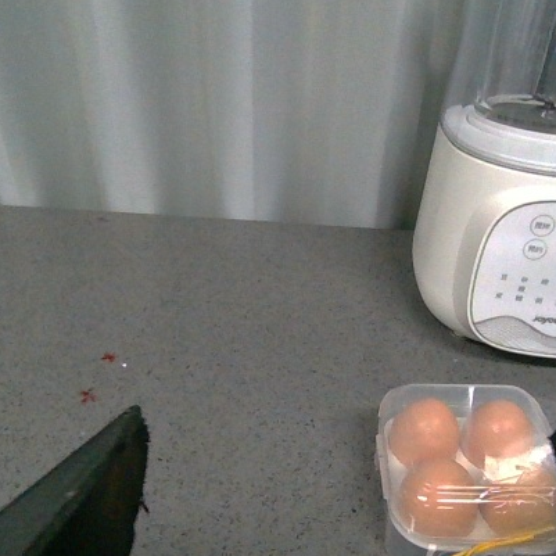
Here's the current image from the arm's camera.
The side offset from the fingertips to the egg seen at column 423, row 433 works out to 6.3 cm to the right.
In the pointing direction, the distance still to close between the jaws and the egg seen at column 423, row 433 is 16.8 cm.
